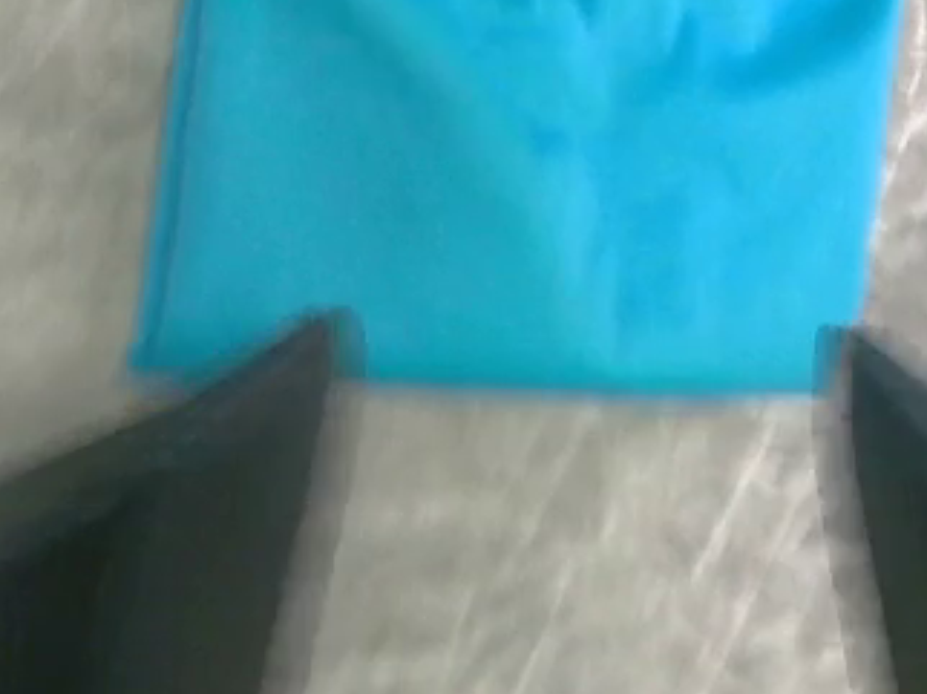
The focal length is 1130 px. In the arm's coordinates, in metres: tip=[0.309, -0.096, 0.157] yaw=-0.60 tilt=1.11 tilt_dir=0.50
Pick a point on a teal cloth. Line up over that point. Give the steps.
Teal cloth: at (539, 24)
Where the gripper would land: (204, 307)
Offset right in the image ≈ 0.091 m
Offset up in the image ≈ 0.076 m
Image right, in the arm's axes = (cos(yaw), sin(yaw)) = (cos(-0.60), sin(-0.60)) = (0.825, -0.565)
Image up, in the arm's axes = (-sin(yaw), cos(yaw)) = (0.565, 0.825)
Move = offset right × image right + offset up × image up = 0.091 × (0.825, -0.565) + 0.076 × (0.565, 0.825) = (0.118, 0.011) m
Goal = tip + move = (0.309, -0.096) + (0.118, 0.011) = (0.427, -0.085) m
Distance to move = √(0.118² + 0.011²) = 0.119 m
Lined up before the move (within 0.02 m)? 0.119 ≥ 0.02, so no
